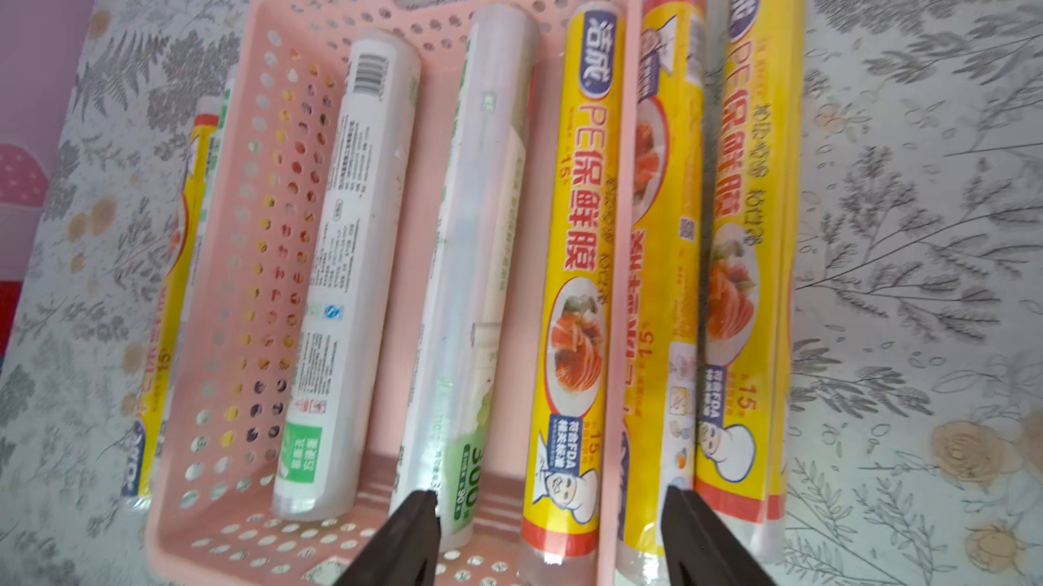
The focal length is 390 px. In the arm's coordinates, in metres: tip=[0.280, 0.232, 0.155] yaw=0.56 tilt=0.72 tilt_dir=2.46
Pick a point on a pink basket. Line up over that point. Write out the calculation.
Pink basket: pixel (259, 560)
Going straight down, the gripper lands at: (599, 461)
Error right in the picture ≈ -0.187 m
Error up in the picture ≈ -0.057 m
Picture right, in the arm's axes = (cos(yaw), sin(yaw)) = (cos(0.56), sin(0.56)) = (0.847, 0.531)
Picture up, in the arm's axes = (-sin(yaw), cos(yaw)) = (-0.531, 0.847)
Move = error right * picture right + error up * picture up = -0.187 * (0.847, 0.531) + (-0.057) * (-0.531, 0.847) = (-0.128, -0.148) m
New position = tip + move = (0.280, 0.232) + (-0.128, -0.148) = (0.152, 0.084) m
Distance to move = sqrt((-0.128)^2 + (-0.148)^2) = 0.196 m
Lined up already (within 0.02 m)? 0.196 >= 0.02, so no
